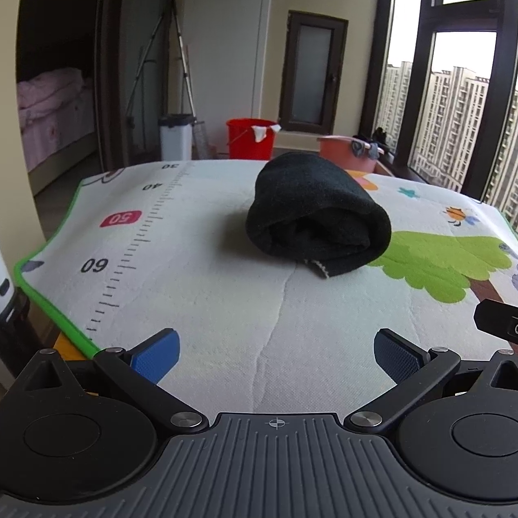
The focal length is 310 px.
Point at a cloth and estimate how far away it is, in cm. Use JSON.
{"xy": [273, 338], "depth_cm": 23.8}
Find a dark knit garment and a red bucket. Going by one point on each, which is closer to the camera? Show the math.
Dark knit garment: pixel (309, 212), depth ≈ 27.1 cm
Red bucket: pixel (243, 146), depth ≈ 186.2 cm
Compare the depths: 27.1 < 186.2
Closer to the camera: dark knit garment
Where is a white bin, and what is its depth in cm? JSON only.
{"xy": [175, 128], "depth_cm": 158.9}
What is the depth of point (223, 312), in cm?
25.4
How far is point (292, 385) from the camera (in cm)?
20.3
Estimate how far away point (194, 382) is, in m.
0.197
